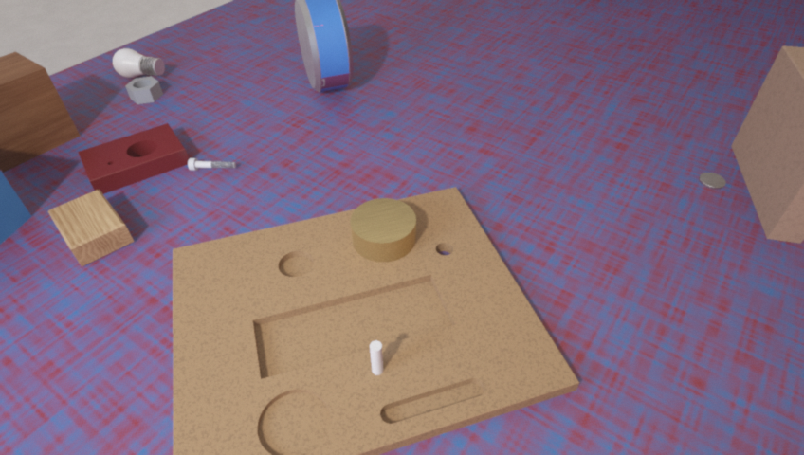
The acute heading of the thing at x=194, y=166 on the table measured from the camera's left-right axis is 3 deg.
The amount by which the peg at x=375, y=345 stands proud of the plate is 22 mm.
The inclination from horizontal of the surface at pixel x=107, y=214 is 1 deg.
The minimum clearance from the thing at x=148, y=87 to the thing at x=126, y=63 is 11 mm.
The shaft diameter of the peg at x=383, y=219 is 42 mm.
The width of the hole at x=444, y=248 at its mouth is 11 mm.
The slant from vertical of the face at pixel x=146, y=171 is 0 deg.
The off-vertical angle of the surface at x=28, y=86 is 0 deg.
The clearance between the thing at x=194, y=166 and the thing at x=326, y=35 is 111 mm.
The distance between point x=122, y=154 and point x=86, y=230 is 90 mm.
